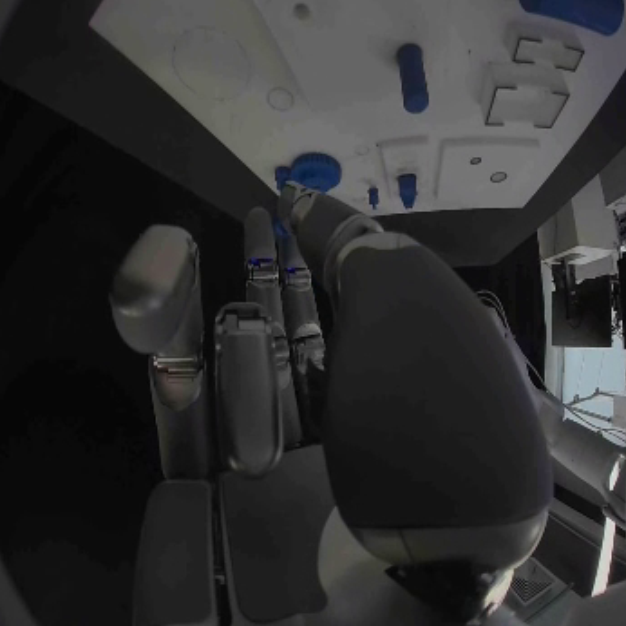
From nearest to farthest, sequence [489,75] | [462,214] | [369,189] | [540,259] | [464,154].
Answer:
[489,75] < [464,154] < [369,189] < [462,214] < [540,259]

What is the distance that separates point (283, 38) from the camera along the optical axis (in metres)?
0.112

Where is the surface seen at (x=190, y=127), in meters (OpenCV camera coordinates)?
(-0.126, -0.145, 0.201)

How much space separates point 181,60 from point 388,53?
0.146 meters

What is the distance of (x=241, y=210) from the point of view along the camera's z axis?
0.381 m

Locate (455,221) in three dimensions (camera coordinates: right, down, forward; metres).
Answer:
(0.252, -0.131, 0.375)

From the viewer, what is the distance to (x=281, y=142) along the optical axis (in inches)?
8.71

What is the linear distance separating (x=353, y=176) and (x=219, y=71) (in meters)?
0.181

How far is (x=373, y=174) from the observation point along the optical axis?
0.267 meters

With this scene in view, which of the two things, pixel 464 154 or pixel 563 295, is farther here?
pixel 563 295

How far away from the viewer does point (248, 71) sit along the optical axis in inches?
5.66

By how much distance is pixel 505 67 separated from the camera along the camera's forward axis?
99mm

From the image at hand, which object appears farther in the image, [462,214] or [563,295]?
[563,295]

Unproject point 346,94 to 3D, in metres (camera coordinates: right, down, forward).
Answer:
(0.022, -0.133, 0.156)

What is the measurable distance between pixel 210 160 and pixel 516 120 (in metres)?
0.315

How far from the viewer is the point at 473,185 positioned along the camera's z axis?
0.826ft

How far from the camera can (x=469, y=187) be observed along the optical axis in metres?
0.257

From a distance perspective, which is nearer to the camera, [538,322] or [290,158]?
[290,158]

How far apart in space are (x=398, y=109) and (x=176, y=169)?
26.0cm

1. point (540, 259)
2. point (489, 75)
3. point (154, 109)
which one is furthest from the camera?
point (540, 259)

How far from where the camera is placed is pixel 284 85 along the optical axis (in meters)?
0.157

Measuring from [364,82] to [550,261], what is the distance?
1.938m

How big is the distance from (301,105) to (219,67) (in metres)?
0.071
